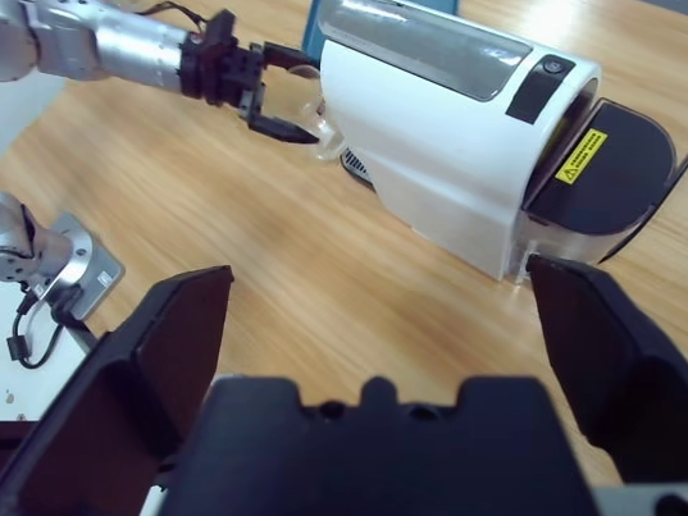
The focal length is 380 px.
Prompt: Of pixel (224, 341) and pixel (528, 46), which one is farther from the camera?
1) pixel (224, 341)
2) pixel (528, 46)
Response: 1

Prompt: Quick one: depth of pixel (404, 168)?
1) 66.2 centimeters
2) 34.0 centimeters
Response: 2

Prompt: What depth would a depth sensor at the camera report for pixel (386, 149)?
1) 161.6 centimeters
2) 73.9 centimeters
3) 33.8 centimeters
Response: 3

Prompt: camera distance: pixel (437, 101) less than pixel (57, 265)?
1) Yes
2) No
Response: 1

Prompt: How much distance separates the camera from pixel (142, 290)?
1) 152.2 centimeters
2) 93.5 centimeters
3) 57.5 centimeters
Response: 3

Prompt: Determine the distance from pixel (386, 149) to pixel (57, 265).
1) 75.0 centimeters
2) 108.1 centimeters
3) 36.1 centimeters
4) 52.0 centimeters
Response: 4

